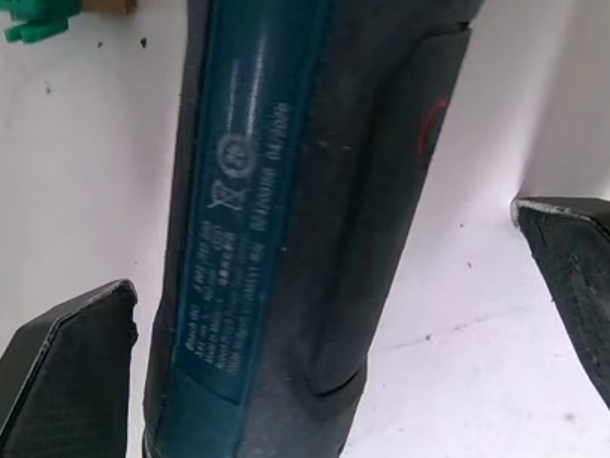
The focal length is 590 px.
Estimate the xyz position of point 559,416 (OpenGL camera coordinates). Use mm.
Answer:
(51, -37, -118)

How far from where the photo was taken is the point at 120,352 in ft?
0.323

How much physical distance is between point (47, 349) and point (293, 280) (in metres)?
0.034

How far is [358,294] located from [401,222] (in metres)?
0.012

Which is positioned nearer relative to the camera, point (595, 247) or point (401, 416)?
point (595, 247)

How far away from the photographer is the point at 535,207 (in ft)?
0.314

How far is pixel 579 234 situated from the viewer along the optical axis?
0.083 meters

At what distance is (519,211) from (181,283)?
0.058 m

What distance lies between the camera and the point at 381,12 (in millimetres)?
62

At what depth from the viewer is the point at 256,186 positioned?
0.232 feet

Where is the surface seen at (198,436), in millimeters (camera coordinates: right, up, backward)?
(-16, -31, -88)

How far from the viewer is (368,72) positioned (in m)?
0.066

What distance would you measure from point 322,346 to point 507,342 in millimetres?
48

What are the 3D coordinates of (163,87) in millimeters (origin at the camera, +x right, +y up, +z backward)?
(-24, 24, -99)

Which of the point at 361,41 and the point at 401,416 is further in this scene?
the point at 401,416

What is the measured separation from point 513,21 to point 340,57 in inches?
1.37

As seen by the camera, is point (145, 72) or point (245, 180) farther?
point (145, 72)

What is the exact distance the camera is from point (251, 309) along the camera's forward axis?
0.079m

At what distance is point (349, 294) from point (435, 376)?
0.152 ft

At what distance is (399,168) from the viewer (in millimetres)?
77

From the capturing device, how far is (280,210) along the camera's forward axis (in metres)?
0.074
